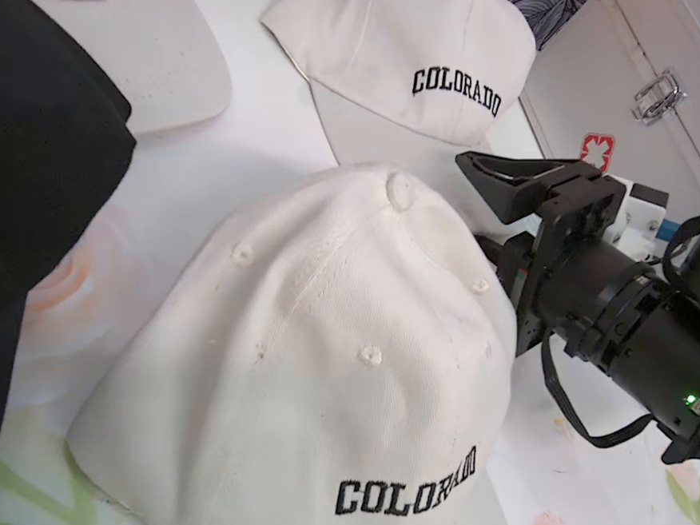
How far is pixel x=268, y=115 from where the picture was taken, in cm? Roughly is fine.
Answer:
36 cm
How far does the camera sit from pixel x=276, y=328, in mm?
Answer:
194 mm
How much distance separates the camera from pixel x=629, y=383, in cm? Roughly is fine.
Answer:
26 cm
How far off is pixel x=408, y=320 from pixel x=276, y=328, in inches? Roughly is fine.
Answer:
2 in
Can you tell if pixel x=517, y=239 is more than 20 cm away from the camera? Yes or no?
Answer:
yes
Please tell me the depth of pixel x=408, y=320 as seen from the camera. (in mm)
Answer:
201 mm
